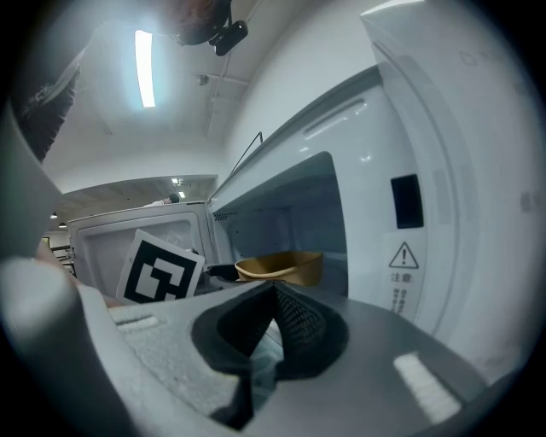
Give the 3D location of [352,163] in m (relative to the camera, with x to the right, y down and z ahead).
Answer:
(0.040, -0.028, 0.057)

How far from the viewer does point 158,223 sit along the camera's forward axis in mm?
216

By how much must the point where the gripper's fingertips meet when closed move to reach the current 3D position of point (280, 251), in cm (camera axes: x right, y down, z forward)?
(2.8, 6.2, 32.5)

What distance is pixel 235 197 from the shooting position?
169 millimetres

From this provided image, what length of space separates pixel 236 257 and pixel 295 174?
295mm

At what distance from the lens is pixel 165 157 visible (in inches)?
84.65

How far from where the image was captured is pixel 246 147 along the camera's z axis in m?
1.741

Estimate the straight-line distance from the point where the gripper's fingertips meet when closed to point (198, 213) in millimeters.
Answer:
243

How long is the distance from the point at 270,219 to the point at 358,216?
1.192 ft

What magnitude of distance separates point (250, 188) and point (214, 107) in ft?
9.335

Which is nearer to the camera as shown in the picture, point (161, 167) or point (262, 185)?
point (262, 185)

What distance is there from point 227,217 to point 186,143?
326.5cm

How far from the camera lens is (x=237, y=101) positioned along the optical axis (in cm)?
181.8

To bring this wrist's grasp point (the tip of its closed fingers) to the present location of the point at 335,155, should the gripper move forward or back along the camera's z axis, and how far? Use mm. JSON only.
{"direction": "back", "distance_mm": 44}

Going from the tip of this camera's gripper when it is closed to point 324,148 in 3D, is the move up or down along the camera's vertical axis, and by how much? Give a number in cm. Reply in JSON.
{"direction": "up", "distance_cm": 9.3}

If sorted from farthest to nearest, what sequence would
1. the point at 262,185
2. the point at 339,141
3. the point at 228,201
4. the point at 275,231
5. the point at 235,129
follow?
the point at 235,129
the point at 275,231
the point at 228,201
the point at 262,185
the point at 339,141

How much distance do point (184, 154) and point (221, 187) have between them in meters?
3.195

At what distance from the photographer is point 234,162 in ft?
7.459

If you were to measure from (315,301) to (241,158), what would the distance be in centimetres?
166.2

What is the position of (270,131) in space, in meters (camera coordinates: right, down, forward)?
(-0.044, -0.918, 1.208)

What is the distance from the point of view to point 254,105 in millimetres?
1410

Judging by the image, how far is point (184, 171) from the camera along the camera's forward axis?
2.380 meters

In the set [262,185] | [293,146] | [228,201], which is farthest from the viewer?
[228,201]

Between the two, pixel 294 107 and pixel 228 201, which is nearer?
pixel 228 201

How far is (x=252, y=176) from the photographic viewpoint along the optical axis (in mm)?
129

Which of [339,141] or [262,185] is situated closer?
[339,141]

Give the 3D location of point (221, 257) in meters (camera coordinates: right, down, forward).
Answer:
(-0.128, 0.096, 0.291)
